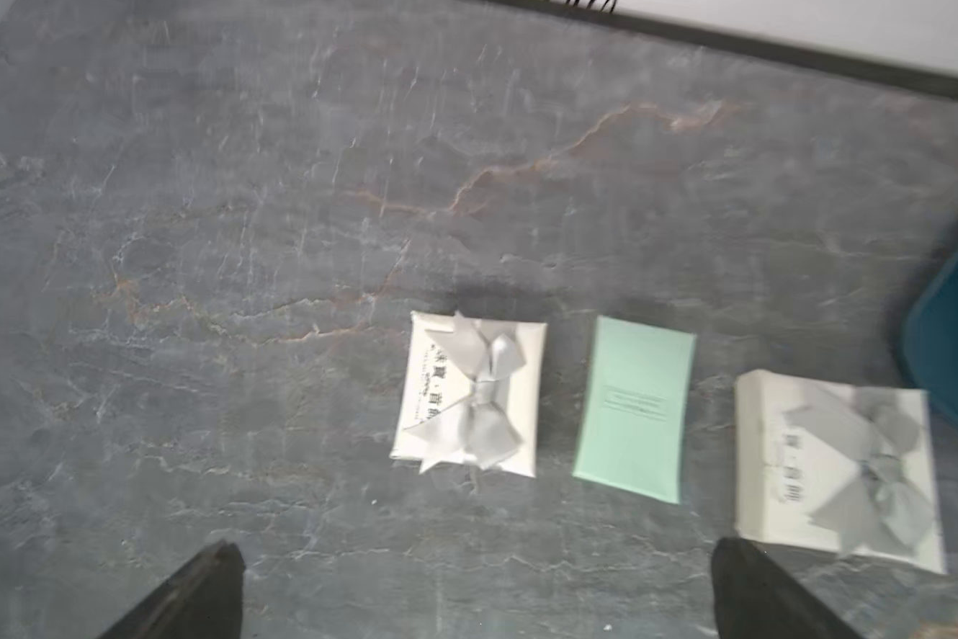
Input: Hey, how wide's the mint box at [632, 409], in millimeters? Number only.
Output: 49
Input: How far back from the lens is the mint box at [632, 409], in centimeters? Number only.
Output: 24.6
